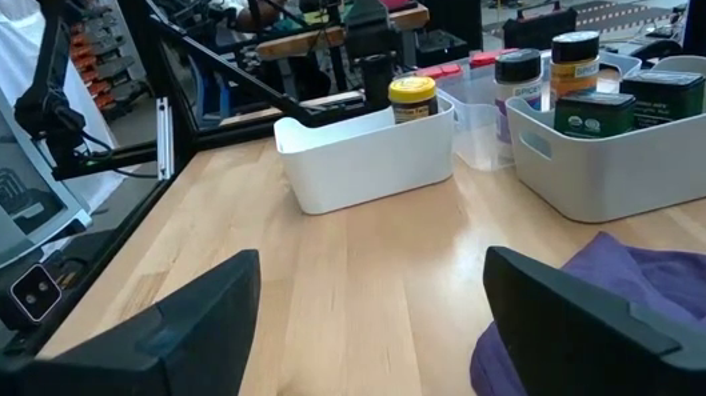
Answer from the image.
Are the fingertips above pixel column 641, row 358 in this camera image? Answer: Yes.
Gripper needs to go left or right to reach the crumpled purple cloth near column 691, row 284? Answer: My answer: right.
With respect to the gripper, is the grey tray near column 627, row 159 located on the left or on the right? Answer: It's right for the grey tray near column 627, row 159.
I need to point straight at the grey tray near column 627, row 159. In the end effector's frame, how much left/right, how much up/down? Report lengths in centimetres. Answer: The sideways and vertical offset from the gripper's axis to the grey tray near column 627, row 159 is 22.6 cm right and 3.4 cm down.
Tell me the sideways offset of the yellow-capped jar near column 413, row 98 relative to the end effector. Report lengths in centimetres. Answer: My estimate is 8.0 cm right.
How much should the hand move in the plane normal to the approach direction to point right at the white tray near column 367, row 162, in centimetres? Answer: To center the white tray near column 367, row 162 on the tool axis, the gripper moves 3.4 cm right and 7.2 cm down.
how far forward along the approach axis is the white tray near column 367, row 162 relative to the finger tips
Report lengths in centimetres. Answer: Roughly 35.3 cm.
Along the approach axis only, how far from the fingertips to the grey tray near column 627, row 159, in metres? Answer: Still 0.229 m.
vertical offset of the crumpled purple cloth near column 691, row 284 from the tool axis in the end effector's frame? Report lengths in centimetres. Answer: The up/down move of the end effector in its own frame that lines it up with the crumpled purple cloth near column 691, row 284 is 9.7 cm down.
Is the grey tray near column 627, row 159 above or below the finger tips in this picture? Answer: The grey tray near column 627, row 159 appears above the finger tips in the picture.
